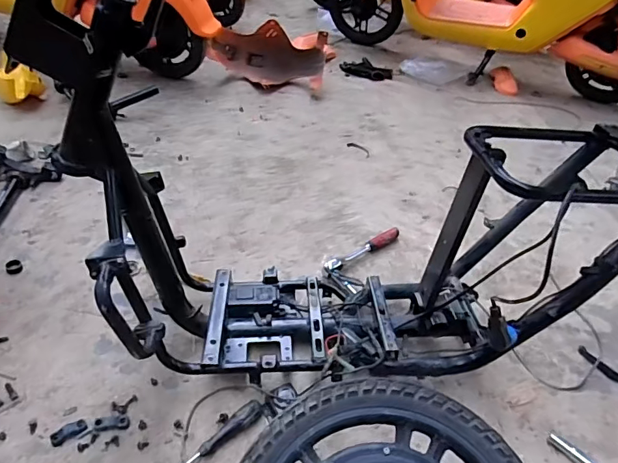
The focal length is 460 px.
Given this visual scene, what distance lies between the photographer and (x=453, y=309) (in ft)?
2.694

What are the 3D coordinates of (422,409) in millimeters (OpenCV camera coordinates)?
(139, 217, 558)

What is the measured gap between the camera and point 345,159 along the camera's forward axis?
141.7cm

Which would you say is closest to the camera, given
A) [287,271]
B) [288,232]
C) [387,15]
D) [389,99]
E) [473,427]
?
[473,427]

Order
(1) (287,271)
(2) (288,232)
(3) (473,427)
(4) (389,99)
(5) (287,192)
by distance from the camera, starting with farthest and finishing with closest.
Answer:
1. (4) (389,99)
2. (5) (287,192)
3. (2) (288,232)
4. (1) (287,271)
5. (3) (473,427)

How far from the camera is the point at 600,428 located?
77.6 centimetres

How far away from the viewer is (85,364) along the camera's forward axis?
2.583 ft

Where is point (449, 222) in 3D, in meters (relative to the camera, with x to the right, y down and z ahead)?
(0.224, -0.014, 0.732)

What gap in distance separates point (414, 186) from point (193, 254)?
2.153 ft

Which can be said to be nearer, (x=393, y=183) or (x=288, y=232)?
(x=288, y=232)

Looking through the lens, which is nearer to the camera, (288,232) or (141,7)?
(288,232)

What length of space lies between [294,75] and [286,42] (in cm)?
12.4

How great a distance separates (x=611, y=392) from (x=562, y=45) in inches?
57.93

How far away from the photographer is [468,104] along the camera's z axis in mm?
1812

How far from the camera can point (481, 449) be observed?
536 mm

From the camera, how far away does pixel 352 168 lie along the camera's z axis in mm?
1389

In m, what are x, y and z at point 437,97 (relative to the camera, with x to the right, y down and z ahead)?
(0.508, -0.530, 1.817)

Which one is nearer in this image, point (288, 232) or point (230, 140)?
point (288, 232)

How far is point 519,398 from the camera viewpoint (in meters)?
0.821

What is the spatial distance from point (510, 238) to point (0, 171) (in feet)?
4.180

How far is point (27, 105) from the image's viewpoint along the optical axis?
148.3 centimetres

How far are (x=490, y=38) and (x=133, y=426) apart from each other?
1928 millimetres

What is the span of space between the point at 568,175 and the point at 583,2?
128.2 cm
